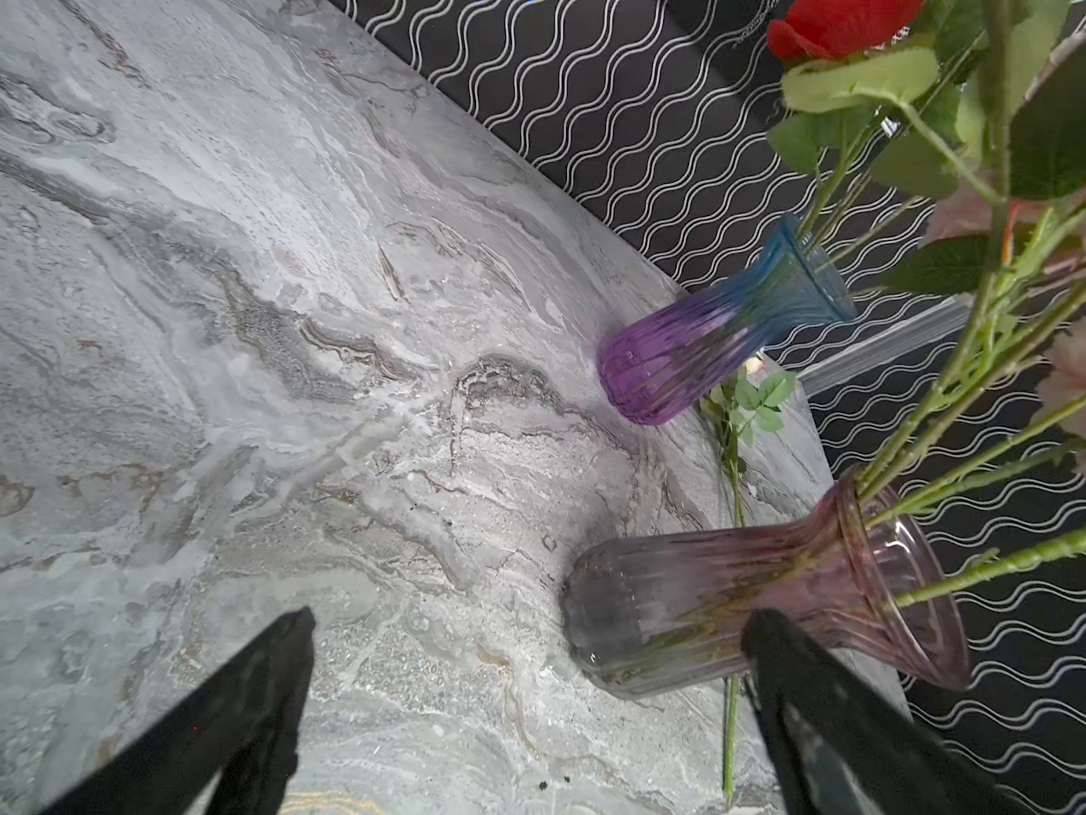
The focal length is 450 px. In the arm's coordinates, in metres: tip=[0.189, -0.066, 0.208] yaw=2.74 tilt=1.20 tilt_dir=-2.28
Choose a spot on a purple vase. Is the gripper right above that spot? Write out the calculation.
Purple vase: at (660, 598)
Spot straight below the gripper: (287, 696)
Gap right in the image ≈ 0.185 m
Gap up in the image ≈ 0.050 m
Image right, in the arm's axes = (cos(yaw), sin(yaw)) = (cos(2.74), sin(2.74)) = (-0.920, 0.391)
Image up, in the arm's axes = (-sin(yaw), cos(yaw)) = (-0.391, -0.920)
Move = gap right × image right + gap up × image up = 0.185 × (-0.920, 0.391) + 0.050 × (-0.391, -0.920) = (-0.190, 0.026) m
Goal = tip + move = (0.189, -0.066) + (-0.190, 0.026) = (-0.001, -0.040) m
Length of the move = √((-0.190)² + 0.026²) = 0.192 m
Lined up (within 0.02 m)? 0.192 ≥ 0.02, so no
